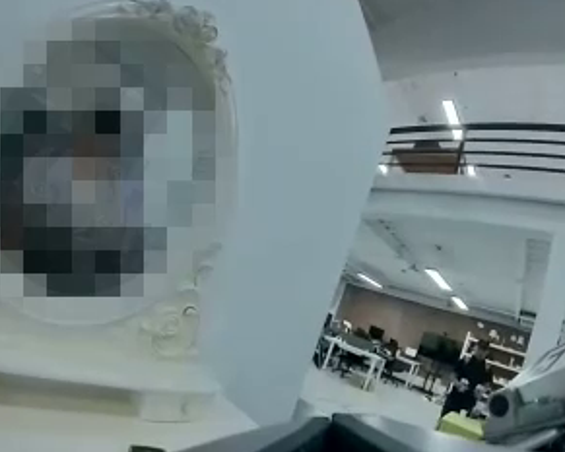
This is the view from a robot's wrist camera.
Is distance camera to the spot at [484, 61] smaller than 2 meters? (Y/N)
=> N
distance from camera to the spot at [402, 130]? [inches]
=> About 148.0 inches
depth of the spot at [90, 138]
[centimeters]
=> About 53.7 centimeters
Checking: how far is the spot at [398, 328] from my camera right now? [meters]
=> About 5.300 meters
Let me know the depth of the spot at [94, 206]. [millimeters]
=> About 555 millimeters
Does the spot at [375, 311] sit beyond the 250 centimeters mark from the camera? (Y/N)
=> Y
